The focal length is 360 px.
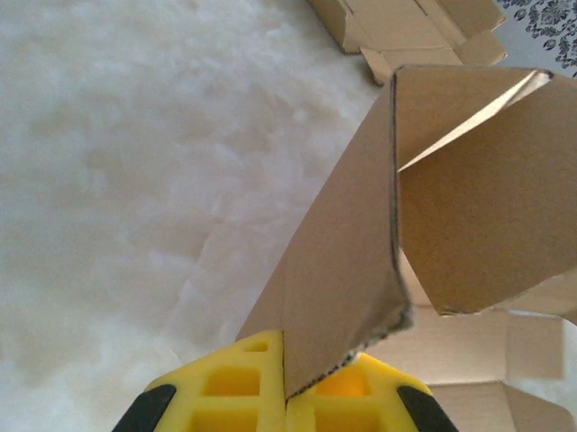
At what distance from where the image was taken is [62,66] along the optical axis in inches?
8.60

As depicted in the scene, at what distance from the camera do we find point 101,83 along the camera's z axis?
0.736 ft

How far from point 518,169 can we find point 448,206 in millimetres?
25

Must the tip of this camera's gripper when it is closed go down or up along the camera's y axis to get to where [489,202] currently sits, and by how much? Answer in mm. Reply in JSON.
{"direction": "up", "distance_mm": 40}

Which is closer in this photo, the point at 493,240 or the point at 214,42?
the point at 493,240

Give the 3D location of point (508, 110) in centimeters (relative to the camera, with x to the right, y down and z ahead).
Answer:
(6.8, -3.3, 10.5)

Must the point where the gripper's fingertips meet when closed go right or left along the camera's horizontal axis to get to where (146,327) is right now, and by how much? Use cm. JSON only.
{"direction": "left", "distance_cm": 6.8}

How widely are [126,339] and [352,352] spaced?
0.147m

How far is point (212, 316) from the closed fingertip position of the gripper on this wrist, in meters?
0.105

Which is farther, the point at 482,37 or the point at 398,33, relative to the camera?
the point at 482,37

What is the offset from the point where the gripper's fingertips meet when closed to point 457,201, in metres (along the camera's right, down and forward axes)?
(0.062, -0.041, 0.033)

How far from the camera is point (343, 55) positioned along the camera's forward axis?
350mm

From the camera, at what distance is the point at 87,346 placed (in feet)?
0.530

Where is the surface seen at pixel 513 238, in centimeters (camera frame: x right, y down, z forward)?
(8.3, 0.7, 12.6)

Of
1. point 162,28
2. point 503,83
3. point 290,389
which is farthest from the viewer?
point 162,28

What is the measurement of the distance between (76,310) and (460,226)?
172 mm

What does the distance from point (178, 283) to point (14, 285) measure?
0.241 ft

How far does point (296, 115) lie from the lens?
0.931 ft

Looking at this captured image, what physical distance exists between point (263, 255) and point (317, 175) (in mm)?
82

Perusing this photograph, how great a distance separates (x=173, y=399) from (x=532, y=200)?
4.80 inches

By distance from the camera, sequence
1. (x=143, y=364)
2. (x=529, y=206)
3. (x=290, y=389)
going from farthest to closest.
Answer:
(x=143, y=364)
(x=529, y=206)
(x=290, y=389)

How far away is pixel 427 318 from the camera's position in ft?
0.744

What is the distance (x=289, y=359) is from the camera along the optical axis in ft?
0.237

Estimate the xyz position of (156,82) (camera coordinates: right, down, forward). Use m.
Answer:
(-0.087, -0.094, 0.242)

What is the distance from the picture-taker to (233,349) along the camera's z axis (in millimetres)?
78

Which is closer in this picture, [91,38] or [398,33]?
[91,38]

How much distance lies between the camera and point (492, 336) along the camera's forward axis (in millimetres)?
238
